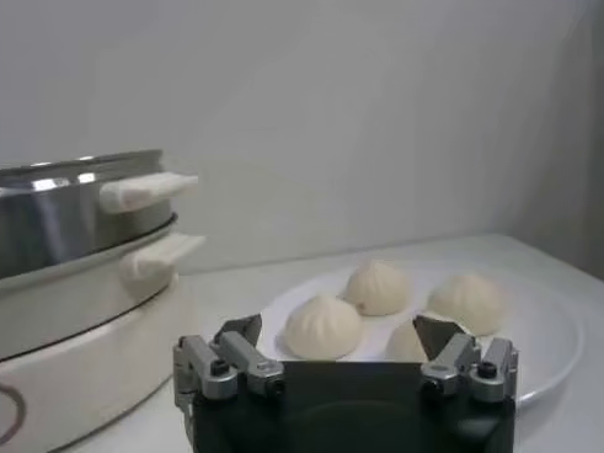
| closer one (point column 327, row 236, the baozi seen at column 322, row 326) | The baozi seen at column 322, row 326. |
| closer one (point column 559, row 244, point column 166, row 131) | Point column 166, row 131. |
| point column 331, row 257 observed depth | 70 cm. |
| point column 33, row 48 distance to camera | 61 cm. |
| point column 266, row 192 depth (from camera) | 67 cm. |
